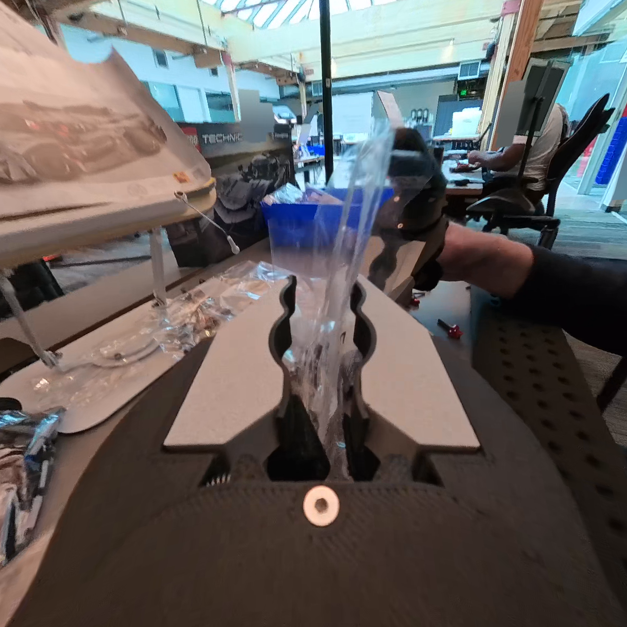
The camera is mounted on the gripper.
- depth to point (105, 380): 0.330 m
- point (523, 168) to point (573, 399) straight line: 1.817 m
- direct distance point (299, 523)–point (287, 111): 4.142 m
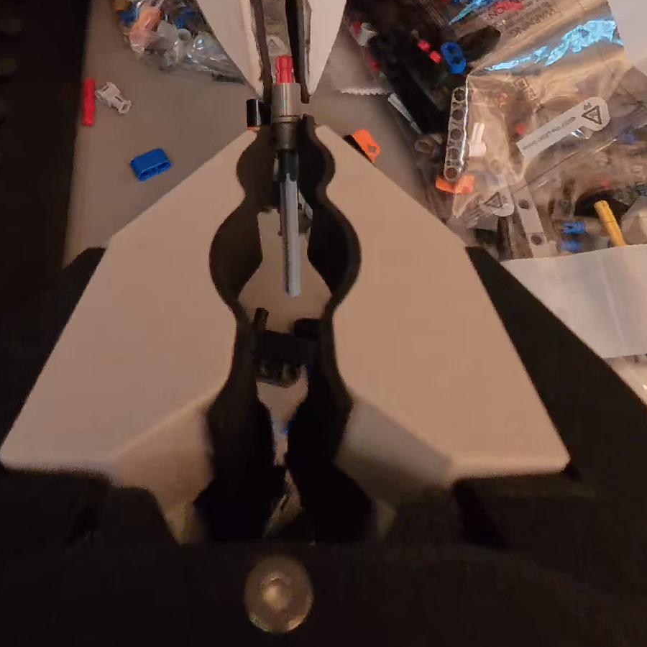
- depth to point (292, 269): 0.154 m
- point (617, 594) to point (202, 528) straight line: 0.162 m
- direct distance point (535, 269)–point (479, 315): 0.168 m
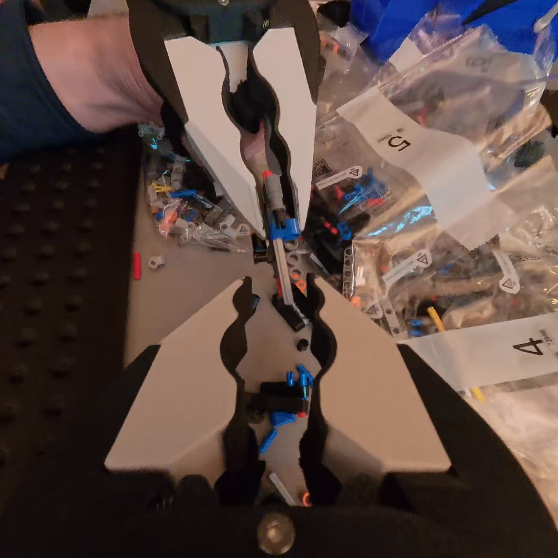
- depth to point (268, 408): 0.191 m
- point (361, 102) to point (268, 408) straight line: 0.278 m
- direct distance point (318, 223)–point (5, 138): 0.251 m
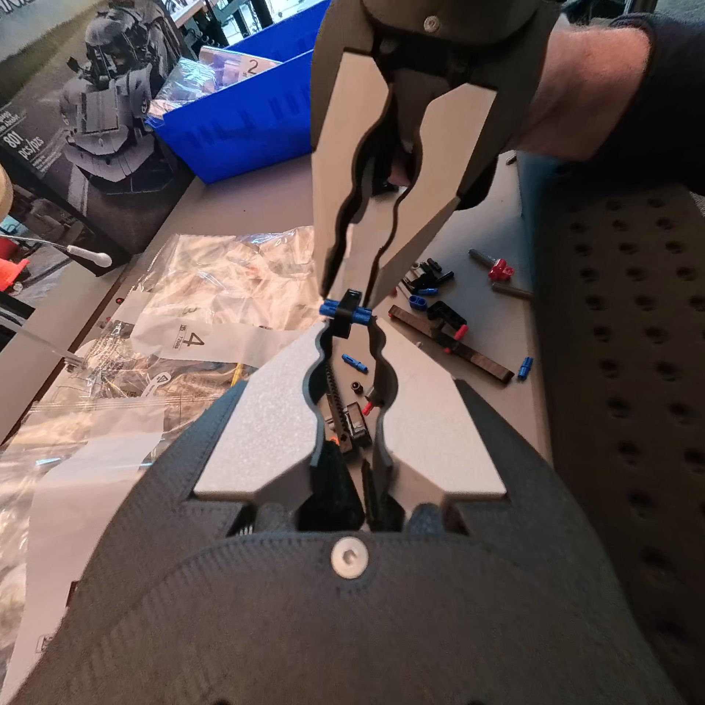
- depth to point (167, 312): 0.278 m
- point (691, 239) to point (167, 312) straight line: 0.393 m
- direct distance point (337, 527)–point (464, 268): 0.213 m
